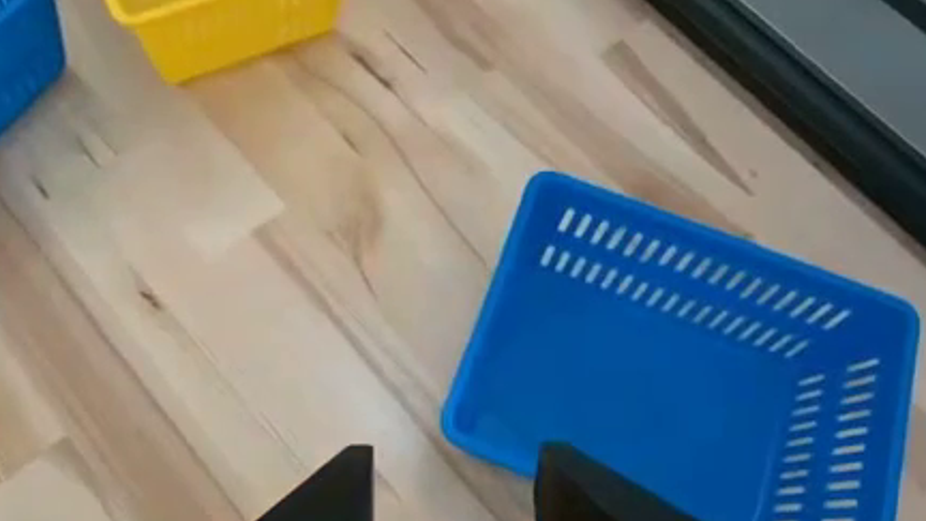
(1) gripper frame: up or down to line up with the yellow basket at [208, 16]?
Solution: up
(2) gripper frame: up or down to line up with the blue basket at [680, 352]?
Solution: down
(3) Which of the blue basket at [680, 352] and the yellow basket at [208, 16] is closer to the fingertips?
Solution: blue basket
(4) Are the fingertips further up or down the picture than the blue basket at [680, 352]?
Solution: down
